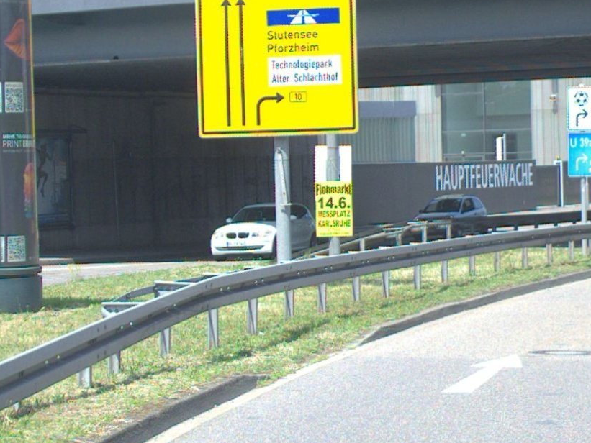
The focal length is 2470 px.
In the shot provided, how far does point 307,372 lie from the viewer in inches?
860

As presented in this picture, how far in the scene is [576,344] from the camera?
26.5 m

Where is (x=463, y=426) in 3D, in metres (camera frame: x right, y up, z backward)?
(1.17, -1.42, -17.18)

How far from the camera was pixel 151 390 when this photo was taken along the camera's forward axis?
1799 centimetres

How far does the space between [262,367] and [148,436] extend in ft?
18.1

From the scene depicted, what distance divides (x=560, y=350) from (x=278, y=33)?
13.2 meters

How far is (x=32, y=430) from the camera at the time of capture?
14900 millimetres

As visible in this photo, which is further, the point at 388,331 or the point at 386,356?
the point at 388,331

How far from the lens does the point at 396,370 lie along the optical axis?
73.2ft

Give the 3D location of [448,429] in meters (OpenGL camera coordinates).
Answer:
(1.04, -1.41, -16.83)

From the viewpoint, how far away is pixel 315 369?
879 inches

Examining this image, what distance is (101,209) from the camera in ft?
242

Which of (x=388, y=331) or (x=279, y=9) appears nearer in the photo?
(x=388, y=331)

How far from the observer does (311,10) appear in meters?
37.3

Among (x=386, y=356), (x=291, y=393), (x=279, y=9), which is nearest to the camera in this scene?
(x=291, y=393)

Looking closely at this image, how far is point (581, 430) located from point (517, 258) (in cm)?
2497

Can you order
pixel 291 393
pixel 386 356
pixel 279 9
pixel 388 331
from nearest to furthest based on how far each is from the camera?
pixel 291 393 → pixel 386 356 → pixel 388 331 → pixel 279 9

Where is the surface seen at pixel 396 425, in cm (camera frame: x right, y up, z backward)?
(71, -142, -1720)

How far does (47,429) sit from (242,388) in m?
4.26

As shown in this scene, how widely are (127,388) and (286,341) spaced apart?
6628mm

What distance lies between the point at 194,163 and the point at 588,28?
2543 cm

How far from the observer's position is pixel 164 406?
16.8 metres
